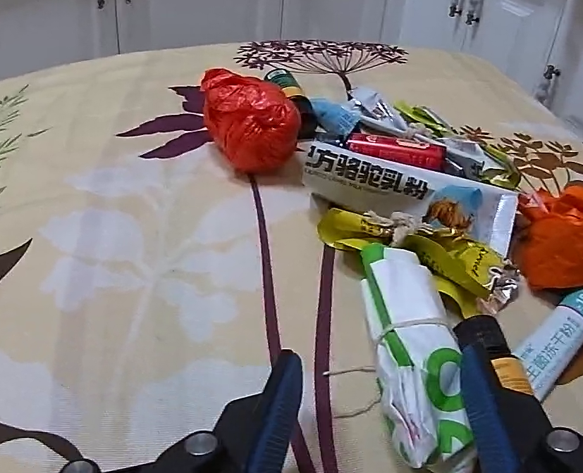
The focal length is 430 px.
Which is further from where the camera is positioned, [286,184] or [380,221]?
[286,184]

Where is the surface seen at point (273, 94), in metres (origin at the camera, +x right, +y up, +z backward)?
(-0.011, 0.073, -0.215)

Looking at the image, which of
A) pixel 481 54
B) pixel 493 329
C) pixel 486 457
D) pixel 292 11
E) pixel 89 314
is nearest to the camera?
pixel 486 457

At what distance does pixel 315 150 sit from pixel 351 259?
0.051 metres

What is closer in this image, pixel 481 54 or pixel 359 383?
pixel 359 383

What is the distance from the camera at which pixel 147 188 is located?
22.5cm

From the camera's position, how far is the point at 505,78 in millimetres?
371

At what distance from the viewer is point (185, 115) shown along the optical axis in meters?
0.290

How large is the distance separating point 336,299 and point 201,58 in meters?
0.304

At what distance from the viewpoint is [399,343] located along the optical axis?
12.1 centimetres

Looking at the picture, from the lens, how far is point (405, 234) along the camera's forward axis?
167 millimetres

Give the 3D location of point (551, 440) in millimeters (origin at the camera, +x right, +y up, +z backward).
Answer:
(48, -39, -64)

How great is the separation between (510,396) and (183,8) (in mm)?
1136

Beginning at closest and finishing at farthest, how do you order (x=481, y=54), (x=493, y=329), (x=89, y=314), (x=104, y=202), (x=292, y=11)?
(x=493, y=329)
(x=89, y=314)
(x=104, y=202)
(x=481, y=54)
(x=292, y=11)

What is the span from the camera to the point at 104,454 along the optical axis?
0.120 m

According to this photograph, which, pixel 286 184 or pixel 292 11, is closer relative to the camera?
pixel 286 184

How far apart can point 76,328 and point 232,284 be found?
69mm

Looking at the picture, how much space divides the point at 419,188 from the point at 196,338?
110 mm

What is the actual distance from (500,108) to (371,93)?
0.400ft

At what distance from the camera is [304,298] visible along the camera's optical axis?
171 millimetres

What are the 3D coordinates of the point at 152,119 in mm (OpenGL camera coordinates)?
(-100, 81, -286)

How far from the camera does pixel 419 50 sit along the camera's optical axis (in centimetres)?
41.8

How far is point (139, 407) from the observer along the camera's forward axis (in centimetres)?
13.4
